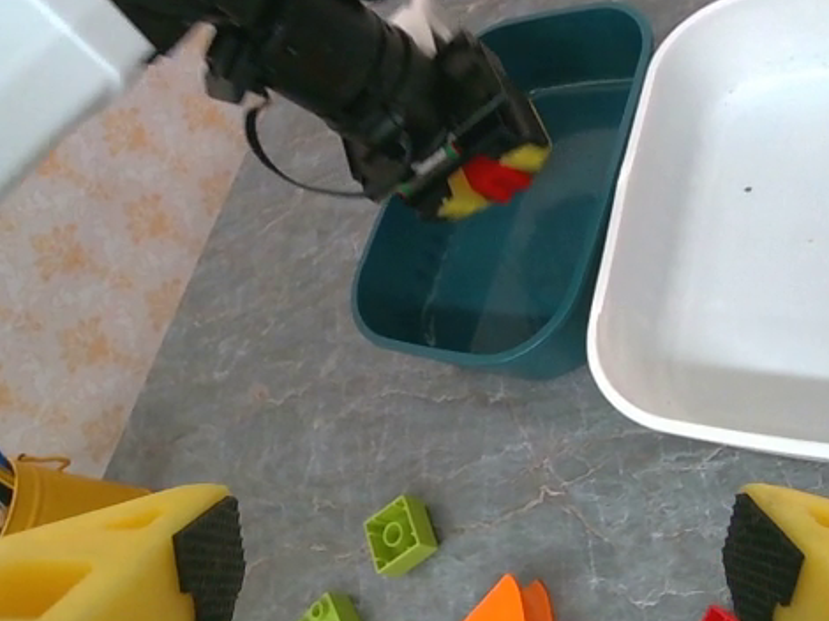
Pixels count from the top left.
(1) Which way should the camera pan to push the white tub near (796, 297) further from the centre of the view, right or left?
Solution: left
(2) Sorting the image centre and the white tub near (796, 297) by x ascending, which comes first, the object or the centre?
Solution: the centre
